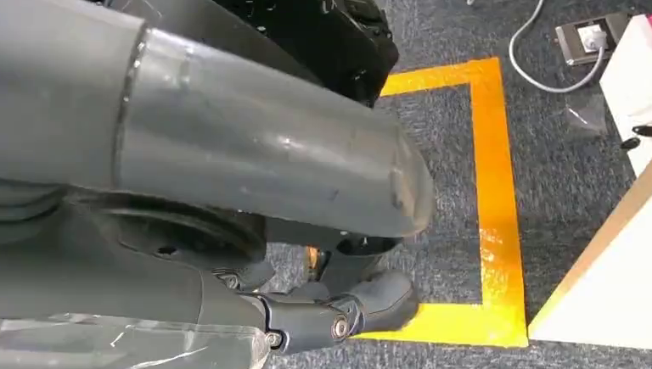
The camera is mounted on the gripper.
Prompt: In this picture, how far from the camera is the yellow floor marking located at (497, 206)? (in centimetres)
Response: Roughly 74 centimetres from the viewpoint.

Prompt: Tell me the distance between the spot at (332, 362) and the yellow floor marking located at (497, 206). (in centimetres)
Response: My estimate is 45 centimetres.

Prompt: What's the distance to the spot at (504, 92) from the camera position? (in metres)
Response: It's 0.88 metres away.

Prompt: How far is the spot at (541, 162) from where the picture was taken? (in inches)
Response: It's 30 inches away.

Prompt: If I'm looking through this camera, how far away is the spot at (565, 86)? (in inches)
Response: Approximately 33 inches.

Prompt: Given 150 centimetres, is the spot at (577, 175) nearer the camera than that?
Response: yes

